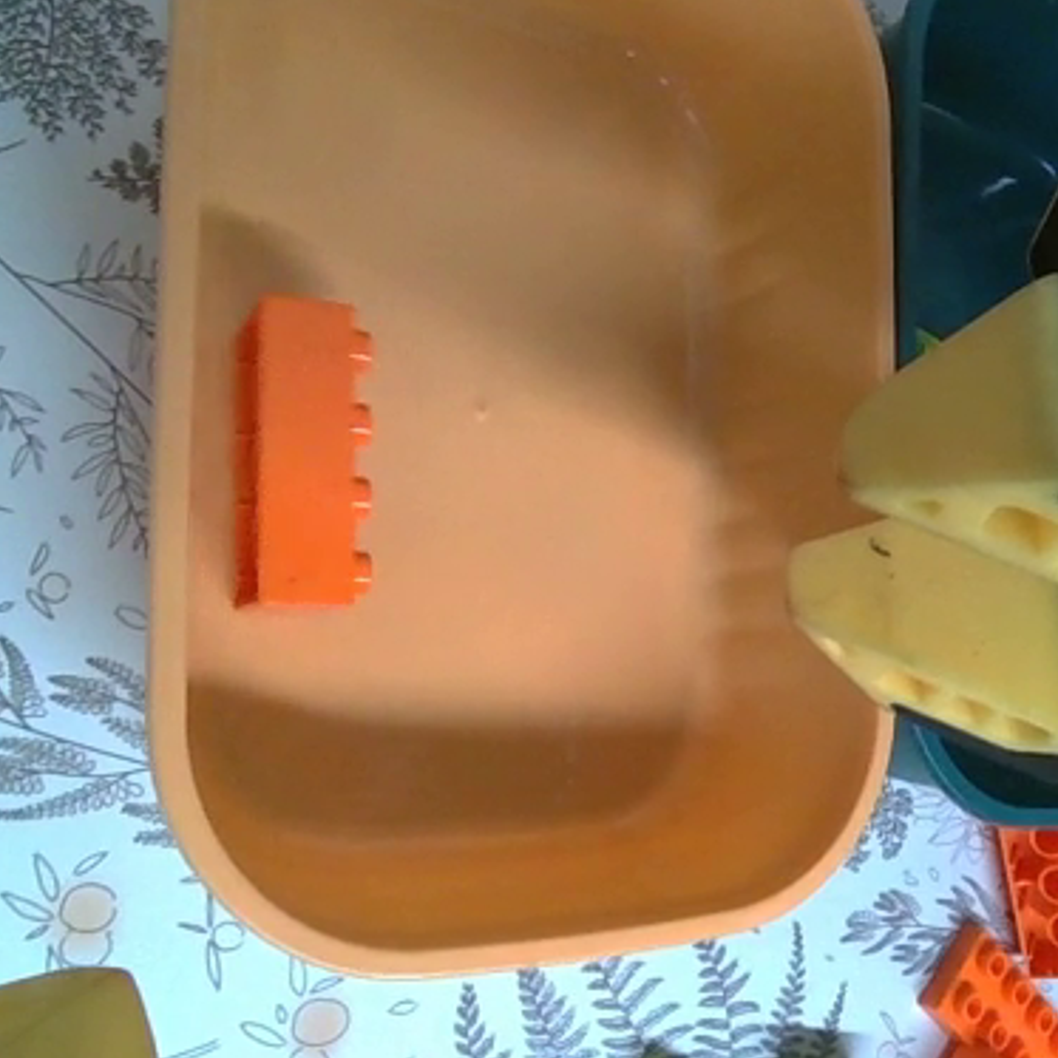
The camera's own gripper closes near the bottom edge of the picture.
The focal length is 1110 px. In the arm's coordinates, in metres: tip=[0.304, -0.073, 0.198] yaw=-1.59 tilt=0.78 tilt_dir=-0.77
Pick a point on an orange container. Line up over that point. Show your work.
Orange container: at (497, 860)
Where the gripper would land: (249, 835)
Gap right in the picture: about 0.057 m
Gap up in the picture: about -0.010 m
Picture right, in the arm's axes = (cos(yaw), sin(yaw)) = (cos(-1.59), sin(-1.59)) = (-0.019, -1.000)
Picture up, in the arm's axes = (-sin(yaw), cos(yaw)) = (1.000, -0.019)
Move = gap right * picture right + gap up * picture up = 0.057 * (-0.019, -1.000) + (-0.010) * (1.000, -0.019) = (-0.011, -0.057) m
Goal = tip + move = (0.304, -0.073) + (-0.011, -0.057) = (0.293, -0.130) m
Length of the move = sqrt((-0.011)^2 + (-0.057)^2) = 0.058 m
Lined up before the move (within 0.02 m)? 0.058 >= 0.02, so no
